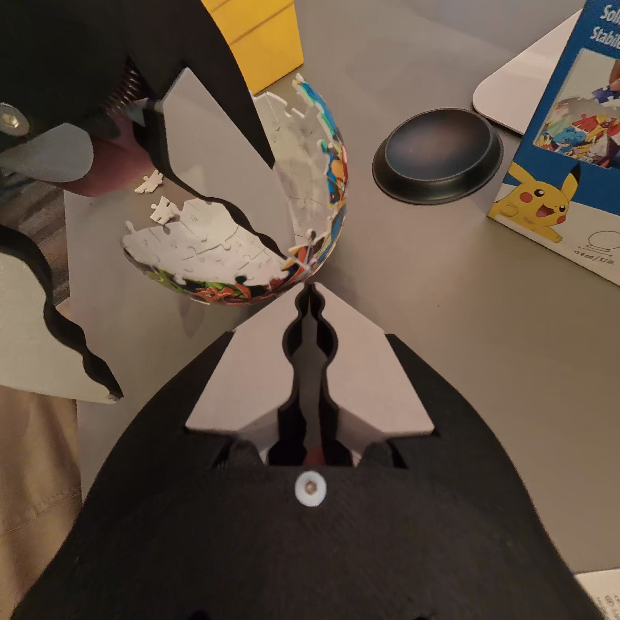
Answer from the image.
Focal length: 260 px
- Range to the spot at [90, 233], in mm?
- 303 mm.
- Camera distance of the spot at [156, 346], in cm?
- 21.5 cm.
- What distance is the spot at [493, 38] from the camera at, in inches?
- 9.1 in.
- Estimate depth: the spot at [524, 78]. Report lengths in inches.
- 7.9 in.
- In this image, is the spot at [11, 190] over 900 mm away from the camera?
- Yes.
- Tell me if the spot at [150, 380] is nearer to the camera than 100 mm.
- No.
